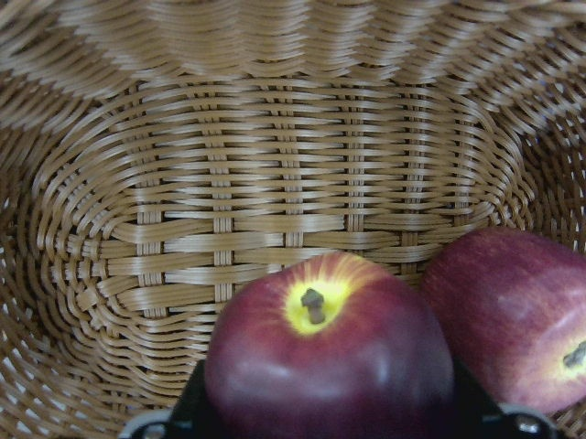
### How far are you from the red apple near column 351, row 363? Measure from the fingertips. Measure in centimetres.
roughly 5.0 cm

